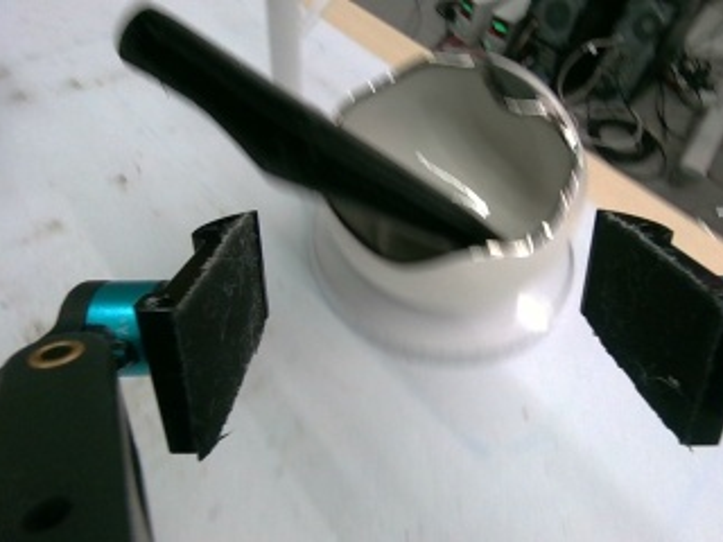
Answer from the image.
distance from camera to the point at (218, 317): 3.5 in
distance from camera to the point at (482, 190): 10.7 in
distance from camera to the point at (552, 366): 10.7 in
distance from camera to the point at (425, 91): 10.7 in
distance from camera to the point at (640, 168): 53.7 in
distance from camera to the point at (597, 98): 60.1 in
